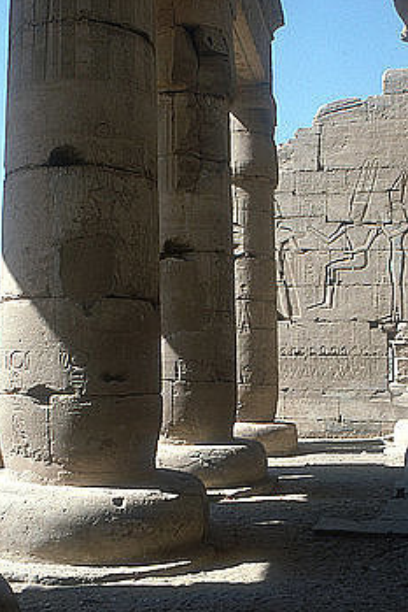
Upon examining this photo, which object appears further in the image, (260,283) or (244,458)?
(260,283)

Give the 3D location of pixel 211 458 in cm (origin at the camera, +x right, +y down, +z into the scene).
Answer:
(7, 160, 823)

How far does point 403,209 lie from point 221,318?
9.63m

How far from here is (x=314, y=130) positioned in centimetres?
1789

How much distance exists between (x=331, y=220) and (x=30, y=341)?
12681 millimetres

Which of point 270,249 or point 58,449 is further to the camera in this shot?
point 270,249

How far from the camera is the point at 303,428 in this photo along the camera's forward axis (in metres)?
16.7

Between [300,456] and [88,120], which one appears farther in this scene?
[300,456]

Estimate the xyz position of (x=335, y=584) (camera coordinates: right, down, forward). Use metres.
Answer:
(0.86, 1.82, 5.07)

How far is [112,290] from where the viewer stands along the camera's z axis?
5.70m

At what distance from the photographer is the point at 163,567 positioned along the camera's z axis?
531 centimetres

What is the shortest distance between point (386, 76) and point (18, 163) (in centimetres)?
1347

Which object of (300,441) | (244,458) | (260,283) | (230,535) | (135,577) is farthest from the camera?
(300,441)

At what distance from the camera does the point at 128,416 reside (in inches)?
226

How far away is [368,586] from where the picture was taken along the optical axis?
4.99 m

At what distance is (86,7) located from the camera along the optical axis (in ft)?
19.1

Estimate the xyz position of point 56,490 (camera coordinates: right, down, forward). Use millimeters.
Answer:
(-1029, 1286, 5470)

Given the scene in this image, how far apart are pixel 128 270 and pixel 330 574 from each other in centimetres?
258

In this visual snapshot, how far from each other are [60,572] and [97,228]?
2.36 metres

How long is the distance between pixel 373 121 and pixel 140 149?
41.4 feet

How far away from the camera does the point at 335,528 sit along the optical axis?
657 cm

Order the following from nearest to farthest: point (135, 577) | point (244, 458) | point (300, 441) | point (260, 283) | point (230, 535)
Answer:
point (135, 577) < point (230, 535) < point (244, 458) < point (260, 283) < point (300, 441)

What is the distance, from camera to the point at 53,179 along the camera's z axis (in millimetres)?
5689
